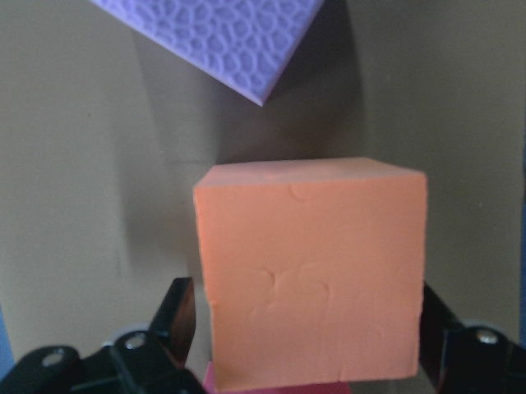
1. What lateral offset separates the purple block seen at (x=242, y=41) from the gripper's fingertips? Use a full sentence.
To be in line with the purple block seen at (x=242, y=41), the fingertips should slide 1.7 centimetres to the left.
